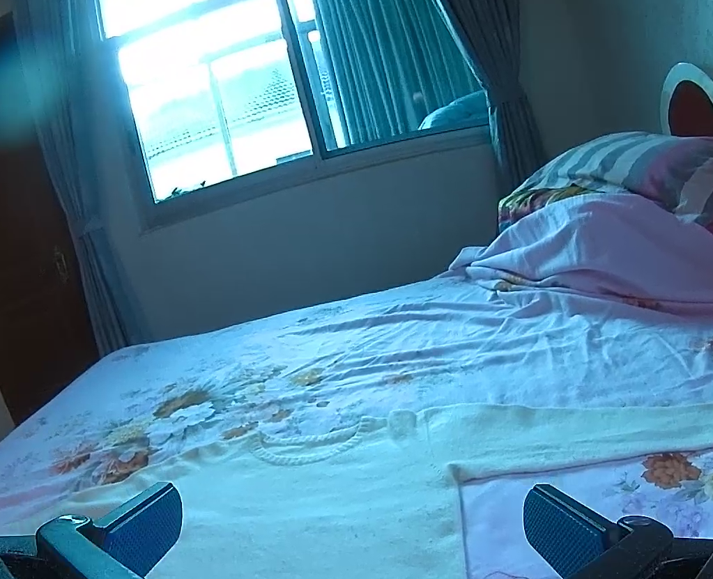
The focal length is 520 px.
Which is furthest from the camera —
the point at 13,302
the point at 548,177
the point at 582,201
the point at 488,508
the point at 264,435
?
the point at 13,302

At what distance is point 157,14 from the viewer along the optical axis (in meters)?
2.175

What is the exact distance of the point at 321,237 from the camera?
2.213 m

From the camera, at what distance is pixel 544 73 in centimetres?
200.3

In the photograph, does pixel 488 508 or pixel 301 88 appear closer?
pixel 488 508

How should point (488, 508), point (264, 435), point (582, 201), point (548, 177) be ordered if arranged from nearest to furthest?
point (488, 508), point (264, 435), point (582, 201), point (548, 177)

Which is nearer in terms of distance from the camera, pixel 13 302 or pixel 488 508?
pixel 488 508

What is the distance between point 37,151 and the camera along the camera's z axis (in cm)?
218.8

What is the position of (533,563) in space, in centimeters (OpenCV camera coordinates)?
(14.9, 22.2, 37.1)

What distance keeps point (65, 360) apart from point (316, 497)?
233.8 cm

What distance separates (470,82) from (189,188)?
1427 millimetres

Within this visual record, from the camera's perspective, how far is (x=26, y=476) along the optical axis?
779mm

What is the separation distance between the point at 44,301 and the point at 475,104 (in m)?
2.383

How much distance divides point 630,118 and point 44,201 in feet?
8.661

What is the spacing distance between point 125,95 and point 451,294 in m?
1.879

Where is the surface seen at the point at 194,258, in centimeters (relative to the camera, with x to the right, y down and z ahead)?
(-72.4, -14.9, 226.1)

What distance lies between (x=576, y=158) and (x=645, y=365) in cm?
71.6

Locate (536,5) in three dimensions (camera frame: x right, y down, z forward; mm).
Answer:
(778, -1282, 1961)

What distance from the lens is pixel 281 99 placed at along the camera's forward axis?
228.4cm

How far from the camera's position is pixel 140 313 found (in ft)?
7.563

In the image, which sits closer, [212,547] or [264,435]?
[212,547]

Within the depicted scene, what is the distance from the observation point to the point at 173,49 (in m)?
2.251

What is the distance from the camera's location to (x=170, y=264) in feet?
7.462
